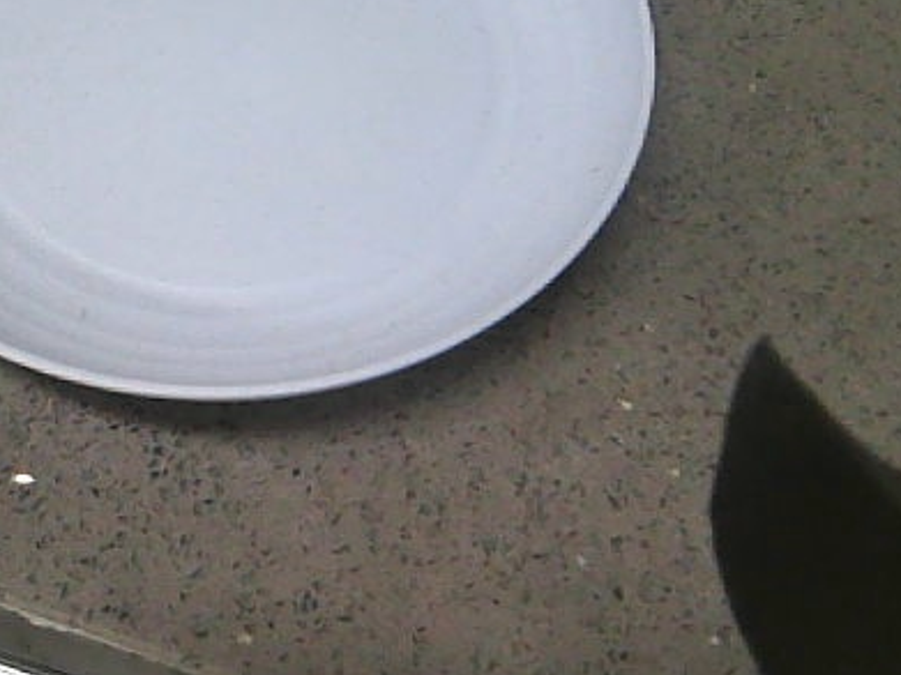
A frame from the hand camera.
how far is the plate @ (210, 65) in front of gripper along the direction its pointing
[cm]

21.2 centimeters.

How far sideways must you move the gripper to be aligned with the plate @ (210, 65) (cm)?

Left 3.5 centimeters.

